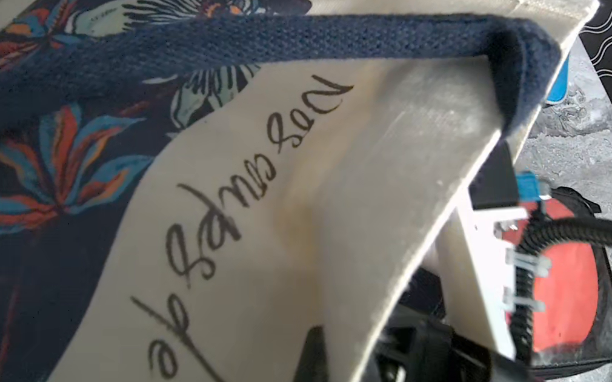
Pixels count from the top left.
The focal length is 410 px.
The distance between the lens and pixel (575, 100) is 0.566 m.
Measured from the camera, pixel (584, 293) is 0.459 m away.
The image puts pixel (590, 126) at a depth of 0.565 m.
In the real scene, pixel (379, 350) and pixel (590, 126) are separated by 0.591 m, point to point.
Pixel (379, 350) lies at roughly 0.156 m from the camera.
The depth of pixel (598, 149) is 0.558 m.
By my estimate, pixel (571, 114) is 0.551 m from the camera.
